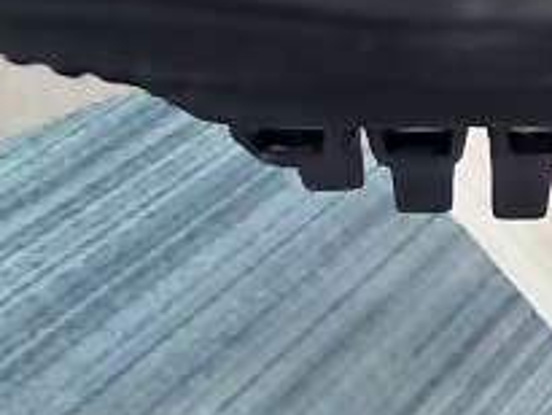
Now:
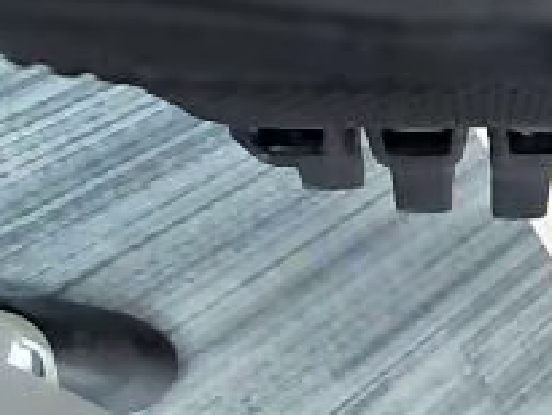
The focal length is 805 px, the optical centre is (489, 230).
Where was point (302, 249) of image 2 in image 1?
[278, 361]
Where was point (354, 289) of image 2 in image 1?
[338, 395]
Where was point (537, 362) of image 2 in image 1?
out of view
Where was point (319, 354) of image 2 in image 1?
out of view
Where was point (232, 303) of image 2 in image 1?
out of view
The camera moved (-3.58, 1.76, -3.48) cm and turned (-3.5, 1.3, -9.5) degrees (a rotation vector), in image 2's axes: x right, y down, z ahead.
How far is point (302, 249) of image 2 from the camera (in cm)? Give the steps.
Same point in image 1: (278, 361)
Lens distortion: small
With the camera's turn undone = (278, 361) rotated by (3.5, -1.3, 9.5) degrees = (245, 274)
Disparity in x = 245 - 302 = -57 px
Pixels from centre = 245 - 489 = -244 px
Depth = (focal length * move right - pixels from centre * move ahead) / disparity = (805 * (-3.58) - (-244) * (-3.48)) / (-57) = (-2881.9 - 849.12) / (-57) = -3731.02 / (-57) = 65.5 cm
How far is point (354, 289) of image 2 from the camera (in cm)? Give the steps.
Same point in image 1: (338, 395)
Lens distortion: small
With the camera's turn undone = (338, 395) rotated by (3.5, -1.3, 9.5) degrees = (300, 317)
Disparity in x = 300 - 354 = -54 px
Pixels from centre = 300 - 489 = -189 px
Depth = (focal length * move right - pixels from centre * move ahead) / disparity = (805 * (-3.58) - (-189) * (-3.48)) / (-54) = (-2881.9 - 657.72) / (-54) = -3539.62 / (-54) = 65.5 cm
